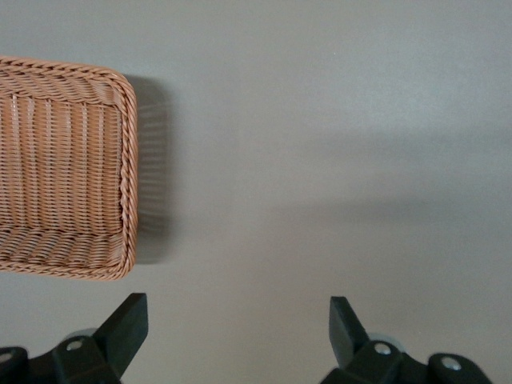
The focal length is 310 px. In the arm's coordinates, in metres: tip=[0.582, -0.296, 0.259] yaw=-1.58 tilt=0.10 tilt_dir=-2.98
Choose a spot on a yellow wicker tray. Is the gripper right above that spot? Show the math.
Yellow wicker tray: at (68, 115)
Where the gripper would land: (247, 206)
Offset right in the picture ≈ -0.221 m
Offset up in the picture ≈ 0.125 m
Picture right, in the arm's axes = (cos(yaw), sin(yaw)) = (cos(-1.58), sin(-1.58)) = (-0.009, -1.000)
Picture up, in the arm's axes = (-sin(yaw), cos(yaw)) = (1.000, -0.009)
Move = offset right × picture right + offset up × picture up = -0.221 × (-0.009, -1.000) + 0.125 × (1.000, -0.009) = (0.127, 0.220) m
New position = tip + move = (0.582, -0.296) + (0.127, 0.220) = (0.709, -0.076) m
Length of the move = √(0.127² + 0.220²) = 0.254 m
Lined up (within 0.02 m)? 0.254 ≥ 0.02, so no
